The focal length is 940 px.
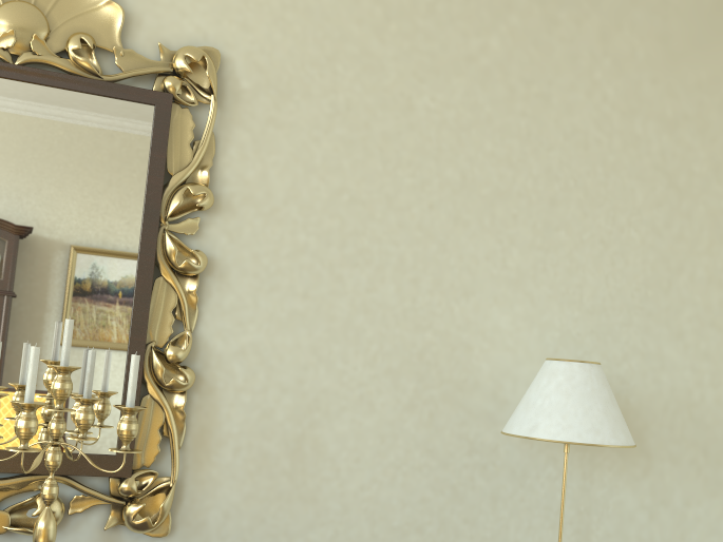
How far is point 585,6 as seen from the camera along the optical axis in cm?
316

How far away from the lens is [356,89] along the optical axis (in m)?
2.84

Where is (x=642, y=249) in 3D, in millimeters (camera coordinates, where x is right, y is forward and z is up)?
(957, 3182, 74)

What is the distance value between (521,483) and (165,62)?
1.68 metres

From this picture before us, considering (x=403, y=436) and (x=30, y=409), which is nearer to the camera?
(x=30, y=409)

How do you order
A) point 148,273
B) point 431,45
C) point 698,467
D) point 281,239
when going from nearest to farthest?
point 148,273, point 281,239, point 431,45, point 698,467

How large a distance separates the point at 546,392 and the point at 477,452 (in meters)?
0.42

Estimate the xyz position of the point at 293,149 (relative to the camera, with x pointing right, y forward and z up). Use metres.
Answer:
(-0.20, 2.76, 0.36)

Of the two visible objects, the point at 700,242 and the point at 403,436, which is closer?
the point at 403,436

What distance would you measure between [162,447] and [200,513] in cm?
21

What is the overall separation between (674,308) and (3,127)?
2210 mm

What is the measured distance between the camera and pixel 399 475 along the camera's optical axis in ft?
9.24

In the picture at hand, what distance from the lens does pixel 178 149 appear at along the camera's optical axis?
8.54ft

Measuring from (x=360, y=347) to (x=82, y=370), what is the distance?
0.80m

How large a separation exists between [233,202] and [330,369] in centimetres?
56

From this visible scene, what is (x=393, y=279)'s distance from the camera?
285cm

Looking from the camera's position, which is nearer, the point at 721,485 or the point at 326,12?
the point at 326,12

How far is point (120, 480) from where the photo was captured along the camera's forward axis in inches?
97.9

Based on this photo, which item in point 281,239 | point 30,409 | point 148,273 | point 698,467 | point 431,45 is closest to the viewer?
point 30,409

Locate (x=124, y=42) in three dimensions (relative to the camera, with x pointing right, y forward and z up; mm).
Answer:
(-655, 2604, 630)

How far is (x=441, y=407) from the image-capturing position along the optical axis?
288 cm

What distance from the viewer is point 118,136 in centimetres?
253

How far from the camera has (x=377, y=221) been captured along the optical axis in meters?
2.84
